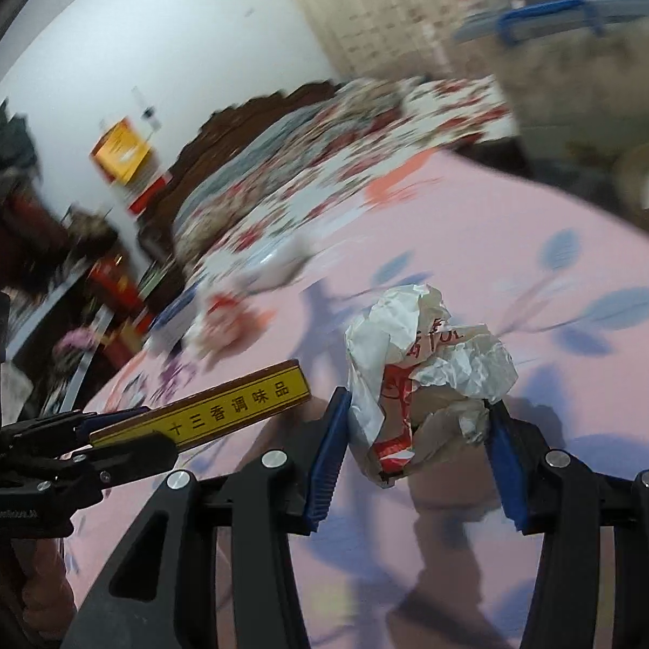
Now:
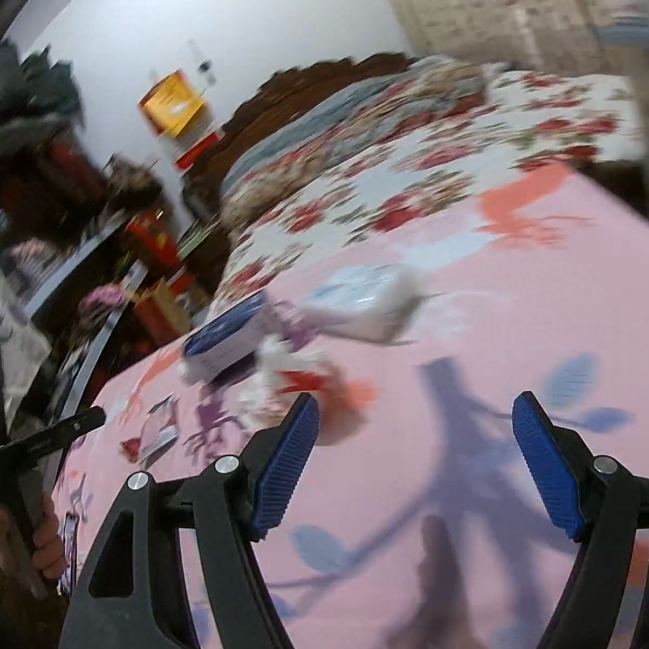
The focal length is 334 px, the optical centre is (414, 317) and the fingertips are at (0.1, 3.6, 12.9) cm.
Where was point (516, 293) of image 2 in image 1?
[373, 233]
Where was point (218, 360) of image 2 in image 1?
[175, 331]
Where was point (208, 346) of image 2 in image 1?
[167, 319]
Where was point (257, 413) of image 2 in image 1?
[196, 340]
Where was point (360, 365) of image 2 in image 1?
[268, 302]
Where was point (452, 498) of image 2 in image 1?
[308, 350]
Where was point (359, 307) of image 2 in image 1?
[263, 262]
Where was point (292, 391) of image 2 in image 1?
[215, 309]
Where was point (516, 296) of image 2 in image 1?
[372, 235]
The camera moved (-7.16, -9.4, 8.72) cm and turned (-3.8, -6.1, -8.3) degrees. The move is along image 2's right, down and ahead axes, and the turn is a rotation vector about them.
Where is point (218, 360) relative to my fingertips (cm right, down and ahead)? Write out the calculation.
Match in image 1: (175, 331)
Lens distortion: too large to triangulate
Estimated depth ~ 30.2 cm
Right of the camera ~ -20.4 cm
Down from the camera ~ 4.4 cm
From the fingertips = (right, down, depth) - fingertips = (-20.4, 4.4, 30.2) - (0.1, 3.6, 12.9) = (-20.5, 0.8, 17.3) cm
Between the fingers? no
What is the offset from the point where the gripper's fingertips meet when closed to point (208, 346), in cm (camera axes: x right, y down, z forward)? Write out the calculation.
Match in image 1: (167, 319)
Lens distortion: too large to triangulate
Estimated depth ~ 29.1 cm
Right of the camera ~ -20.9 cm
Down from the camera ~ 2.9 cm
From the fingertips = (right, down, depth) - fingertips = (-20.9, 2.9, 29.1) - (0.1, 3.6, 12.9) = (-21.0, -0.7, 16.2) cm
Between the fingers? no
